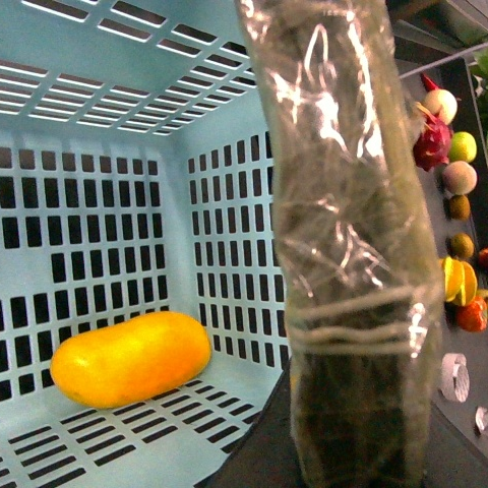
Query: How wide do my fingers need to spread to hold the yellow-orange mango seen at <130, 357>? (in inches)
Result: 2.3 inches.
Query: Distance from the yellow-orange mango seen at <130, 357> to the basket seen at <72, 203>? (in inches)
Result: 4.8 inches.
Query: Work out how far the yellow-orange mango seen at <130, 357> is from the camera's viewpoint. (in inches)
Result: 11.1 inches.
